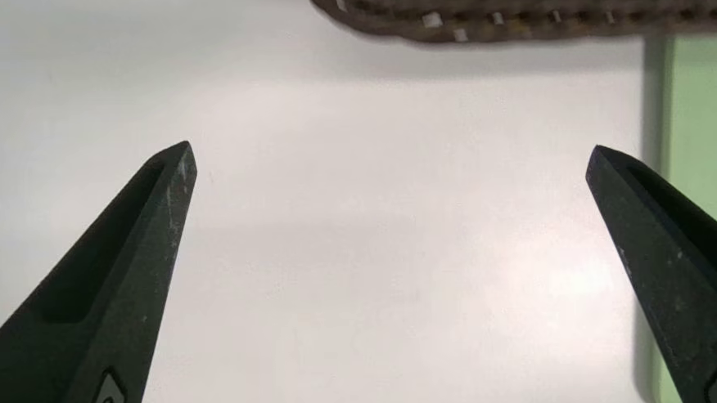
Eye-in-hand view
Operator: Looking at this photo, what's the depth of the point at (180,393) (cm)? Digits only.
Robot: 31.6
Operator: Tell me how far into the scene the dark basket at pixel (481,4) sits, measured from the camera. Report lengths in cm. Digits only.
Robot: 19.8
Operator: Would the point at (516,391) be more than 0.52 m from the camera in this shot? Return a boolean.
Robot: False
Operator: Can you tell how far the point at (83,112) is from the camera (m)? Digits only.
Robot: 0.286
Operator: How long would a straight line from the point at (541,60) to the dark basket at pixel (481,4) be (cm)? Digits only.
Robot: 11.8
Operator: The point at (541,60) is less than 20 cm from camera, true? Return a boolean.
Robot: False
